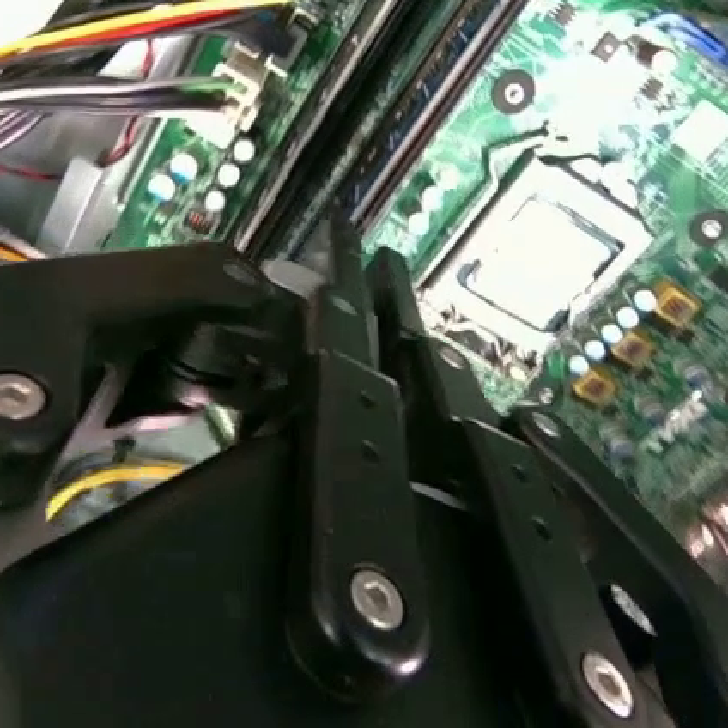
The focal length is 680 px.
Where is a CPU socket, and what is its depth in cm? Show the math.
Pixel: (543, 248)
Edge pixels: (466, 323), (599, 191)
Size in the image = √((599 - 466)² + (323 - 191)²) = 187 px
True size ≈ 5.6 cm
Depth = focal length · true size / size in the image = 680 · 5.6 / 187 = 20.4 cm
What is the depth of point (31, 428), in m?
0.070
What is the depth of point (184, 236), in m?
0.215
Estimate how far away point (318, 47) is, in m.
0.186
